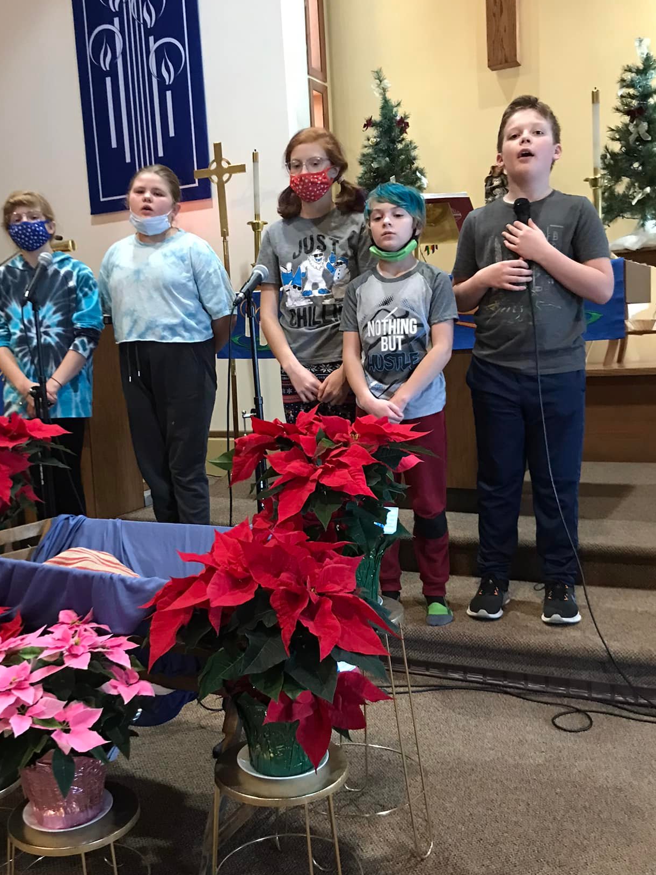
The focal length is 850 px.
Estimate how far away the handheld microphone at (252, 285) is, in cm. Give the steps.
Edges: (262, 264), (235, 308)
Actual span parallel to the image plane ≈ 12.3 cm
Span in the image = sqrt((262 - 235)^2 + (308 - 264)^2) = 52 px
Depth = focal length * actual span / span in the image = 850 * 12.3 / 52 = 201.1 cm
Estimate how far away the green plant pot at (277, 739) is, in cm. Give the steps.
Edges: (263, 705), (291, 776)
Actual span parallel to the image plane ≈ 12.1 cm
Span in the image = sqrt((291 - 263)^2 + (776 - 705)^2) = 76 px
Depth = focal length * actual span / span in the image = 850 * 12.1 / 76 = 135.3 cm
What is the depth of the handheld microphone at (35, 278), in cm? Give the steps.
Edges: (48, 253), (27, 303)
Actual span parallel to the image plane ≈ 13.7 cm
Span in the image = sqrt((48 - 27)^2 + (303 - 253)^2) = 54 px
Depth = focal length * actual span / span in the image = 850 * 13.7 / 54 = 215.6 cm
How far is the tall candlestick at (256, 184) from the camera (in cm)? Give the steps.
Edges: (255, 149), (257, 219)
Actual span parallel to the image plane ≈ 31.6 cm
Span in the image = sqrt((257 - 255)^2 + (219 - 149)^2) = 70 px
Depth = focal length * actual span / span in the image = 850 * 31.6 / 70 = 383.7 cm
